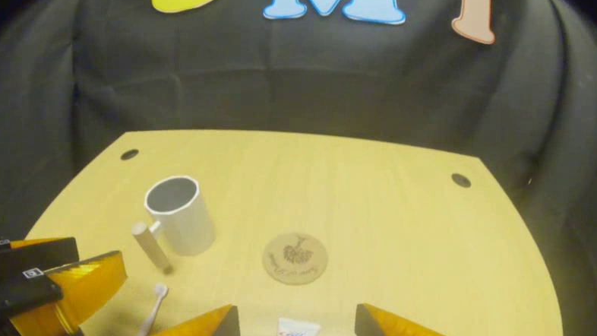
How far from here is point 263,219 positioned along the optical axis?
381 millimetres

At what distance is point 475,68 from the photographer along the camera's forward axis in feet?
1.621

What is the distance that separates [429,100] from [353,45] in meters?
0.264

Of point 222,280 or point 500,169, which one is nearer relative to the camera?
point 222,280

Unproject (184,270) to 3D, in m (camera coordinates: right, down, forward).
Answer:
(-0.159, 0.154, 0.282)

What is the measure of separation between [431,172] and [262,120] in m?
0.498

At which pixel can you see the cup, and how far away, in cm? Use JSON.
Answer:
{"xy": [178, 215], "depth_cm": 25.7}

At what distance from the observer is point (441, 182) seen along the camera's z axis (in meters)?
0.498

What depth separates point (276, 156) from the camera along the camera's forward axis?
56.6 cm

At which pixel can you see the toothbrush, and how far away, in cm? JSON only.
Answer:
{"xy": [161, 291], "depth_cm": 24.2}

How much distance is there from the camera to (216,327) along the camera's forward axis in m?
0.097

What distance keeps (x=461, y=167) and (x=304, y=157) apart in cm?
43.0

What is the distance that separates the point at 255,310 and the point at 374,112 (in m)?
0.606

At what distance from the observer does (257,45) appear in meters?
0.598

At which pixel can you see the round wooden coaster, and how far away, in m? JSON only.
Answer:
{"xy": [295, 258], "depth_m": 0.315}

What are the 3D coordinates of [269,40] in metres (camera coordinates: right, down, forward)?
(-0.079, -0.403, 0.585)

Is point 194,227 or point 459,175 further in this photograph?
point 459,175

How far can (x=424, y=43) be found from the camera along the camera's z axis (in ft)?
1.643

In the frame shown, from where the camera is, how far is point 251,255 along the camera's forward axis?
31.6 cm

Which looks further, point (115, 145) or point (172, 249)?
point (115, 145)
